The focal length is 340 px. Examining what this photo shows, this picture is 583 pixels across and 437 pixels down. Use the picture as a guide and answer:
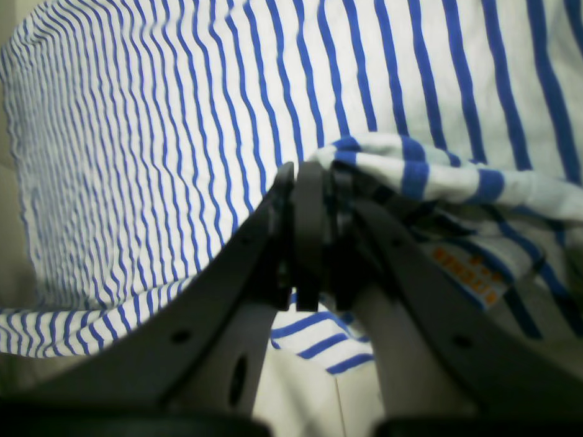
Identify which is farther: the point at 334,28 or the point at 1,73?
the point at 1,73

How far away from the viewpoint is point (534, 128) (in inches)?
5.75

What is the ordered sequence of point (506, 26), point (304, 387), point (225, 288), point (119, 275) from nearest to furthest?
point (225, 288) → point (506, 26) → point (304, 387) → point (119, 275)

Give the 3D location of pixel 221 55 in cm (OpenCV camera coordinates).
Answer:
(-5.2, -12.4, 26.3)

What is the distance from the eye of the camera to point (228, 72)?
26.0cm

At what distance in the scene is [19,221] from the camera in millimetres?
557

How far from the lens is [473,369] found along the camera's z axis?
0.050 meters

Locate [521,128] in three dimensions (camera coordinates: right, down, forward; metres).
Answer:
(0.107, -0.042, 0.149)

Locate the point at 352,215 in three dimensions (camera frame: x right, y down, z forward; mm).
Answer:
(17, -1, 94)

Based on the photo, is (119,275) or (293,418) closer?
(293,418)

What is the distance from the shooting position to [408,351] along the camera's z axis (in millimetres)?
64

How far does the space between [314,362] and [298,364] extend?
0.015m

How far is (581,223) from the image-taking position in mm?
125

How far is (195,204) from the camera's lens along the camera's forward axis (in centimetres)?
29.5

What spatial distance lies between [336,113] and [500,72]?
9.0 centimetres

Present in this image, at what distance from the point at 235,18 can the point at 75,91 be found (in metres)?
0.260

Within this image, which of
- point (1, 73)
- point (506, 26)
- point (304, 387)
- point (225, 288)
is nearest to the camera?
point (225, 288)

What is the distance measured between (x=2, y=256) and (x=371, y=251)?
74.5 centimetres

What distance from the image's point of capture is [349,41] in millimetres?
198

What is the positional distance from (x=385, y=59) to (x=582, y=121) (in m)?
0.100

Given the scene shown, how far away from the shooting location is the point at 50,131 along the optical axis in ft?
1.527

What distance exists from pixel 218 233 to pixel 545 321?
223 mm

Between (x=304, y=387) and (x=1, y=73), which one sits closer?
(x=304, y=387)
